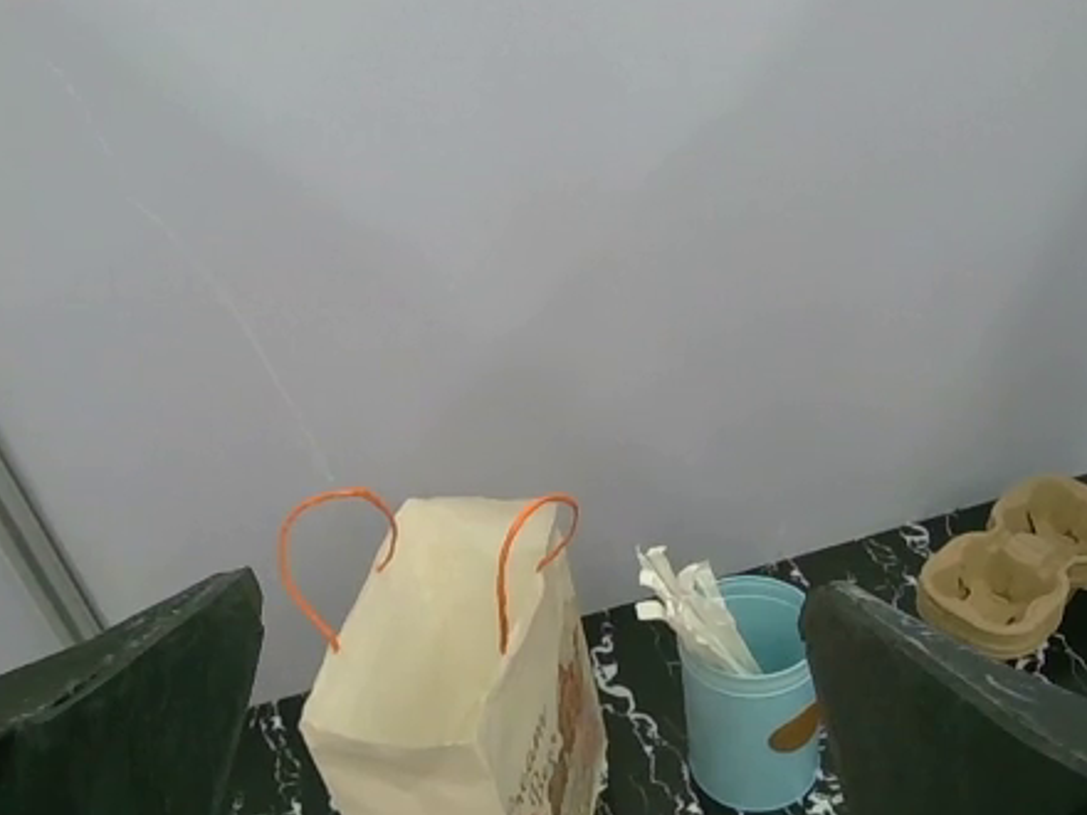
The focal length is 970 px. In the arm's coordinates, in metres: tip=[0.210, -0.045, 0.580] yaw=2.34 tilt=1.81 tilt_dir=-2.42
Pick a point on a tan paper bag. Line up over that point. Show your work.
Tan paper bag: at (492, 813)
Spot straight below the gripper: below the picture
Offset right in the picture ~ -0.084 m
Offset up in the picture ~ 0.228 m
Picture right, in the arm's axes = (cos(yaw), sin(yaw)) = (cos(2.34), sin(2.34)) = (-0.696, 0.718)
Picture up, in the arm's axes = (-sin(yaw), cos(yaw)) = (-0.718, -0.696)
Move = offset right * picture right + offset up * picture up = -0.084 * (-0.696, 0.718) + 0.228 * (-0.718, -0.696) = (-0.105, -0.219) m
New position = tip + move = (0.210, -0.045) + (-0.105, -0.219) = (0.105, -0.264) m
Distance to move = sqrt((-0.105)**2 + (-0.219)**2) = 0.243 m
Lined up before the move (within 0.02 m)? 0.243 >= 0.02, so no
